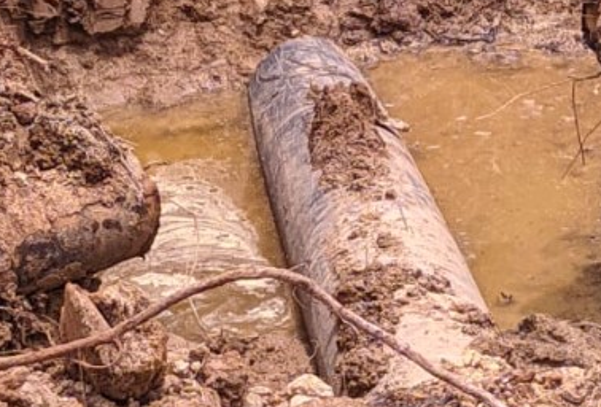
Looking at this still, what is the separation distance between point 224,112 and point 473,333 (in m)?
4.14

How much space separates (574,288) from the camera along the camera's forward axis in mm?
6578

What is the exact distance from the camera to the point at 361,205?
638 cm

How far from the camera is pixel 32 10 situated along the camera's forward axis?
29.1ft

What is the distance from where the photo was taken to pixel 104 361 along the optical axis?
3741 millimetres

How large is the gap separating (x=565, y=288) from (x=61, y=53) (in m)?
4.35

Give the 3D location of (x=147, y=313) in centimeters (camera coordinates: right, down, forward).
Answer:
(-44, 31, 355)

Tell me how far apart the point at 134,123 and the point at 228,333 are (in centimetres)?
308

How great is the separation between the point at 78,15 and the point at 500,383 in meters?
5.79

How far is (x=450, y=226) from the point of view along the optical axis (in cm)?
723

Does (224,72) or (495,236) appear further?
(224,72)

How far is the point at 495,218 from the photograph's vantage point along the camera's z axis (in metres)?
7.29

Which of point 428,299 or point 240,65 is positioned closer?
point 428,299

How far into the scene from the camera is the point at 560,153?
791 cm

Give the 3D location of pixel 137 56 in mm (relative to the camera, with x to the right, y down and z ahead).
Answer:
(-1225, -1107, 9279)

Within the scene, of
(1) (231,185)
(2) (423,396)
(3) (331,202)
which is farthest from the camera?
(1) (231,185)

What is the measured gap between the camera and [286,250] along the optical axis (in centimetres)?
683

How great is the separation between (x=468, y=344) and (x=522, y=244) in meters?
2.03

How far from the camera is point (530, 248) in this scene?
6.98m

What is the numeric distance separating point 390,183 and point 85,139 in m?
2.02

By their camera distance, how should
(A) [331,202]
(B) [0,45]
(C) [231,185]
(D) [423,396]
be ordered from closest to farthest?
(D) [423,396] < (B) [0,45] < (A) [331,202] < (C) [231,185]

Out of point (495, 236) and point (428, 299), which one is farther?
point (495, 236)

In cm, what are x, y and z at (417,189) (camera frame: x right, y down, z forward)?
(63, -7, 665)
